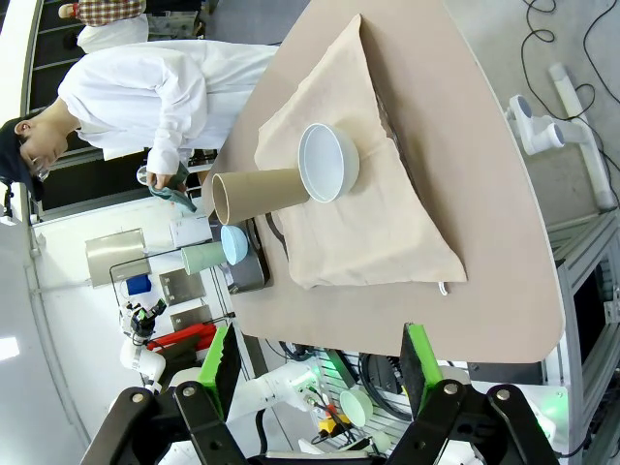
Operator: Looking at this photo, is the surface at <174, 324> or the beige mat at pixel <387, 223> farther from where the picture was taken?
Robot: the surface at <174, 324>
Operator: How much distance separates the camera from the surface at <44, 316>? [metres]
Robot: 3.405 m
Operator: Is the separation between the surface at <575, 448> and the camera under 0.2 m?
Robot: nope
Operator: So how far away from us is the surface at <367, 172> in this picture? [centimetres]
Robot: 48.4 cm
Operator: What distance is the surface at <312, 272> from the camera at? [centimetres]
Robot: 66.0 cm
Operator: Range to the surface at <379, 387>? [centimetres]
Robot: 84.7 cm
